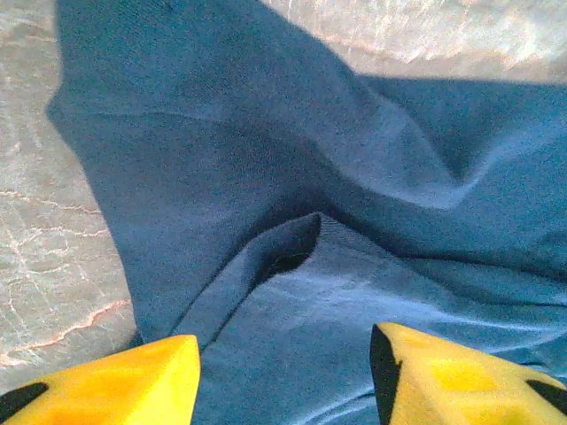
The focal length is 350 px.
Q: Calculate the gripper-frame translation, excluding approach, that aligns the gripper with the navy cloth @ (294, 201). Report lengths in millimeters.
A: 4 mm right and 16 mm up to line up with the navy cloth.
